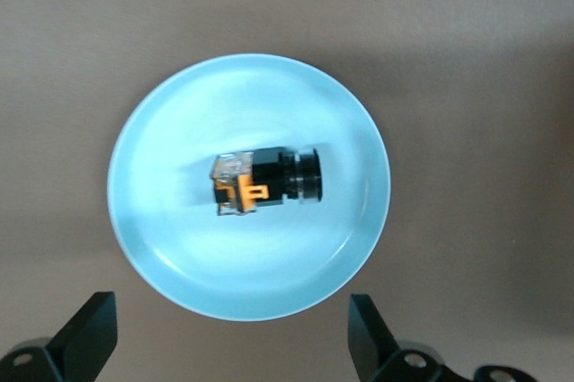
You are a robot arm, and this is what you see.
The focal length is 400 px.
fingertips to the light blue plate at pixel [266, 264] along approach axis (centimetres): 12.7
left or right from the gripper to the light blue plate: right
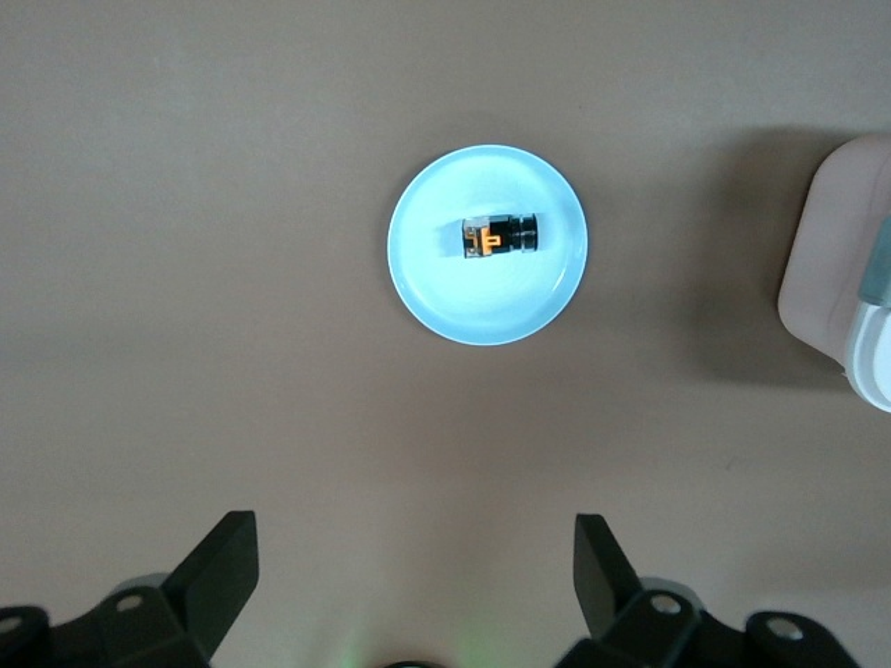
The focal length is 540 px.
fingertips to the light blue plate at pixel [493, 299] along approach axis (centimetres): 37.5
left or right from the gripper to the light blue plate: right
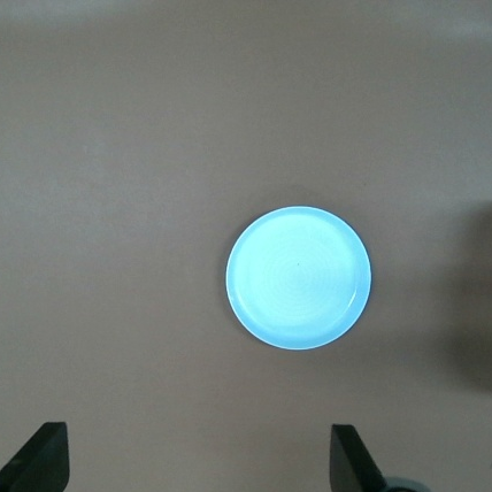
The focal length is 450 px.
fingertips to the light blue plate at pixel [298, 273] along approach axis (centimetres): 43.0
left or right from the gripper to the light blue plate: right
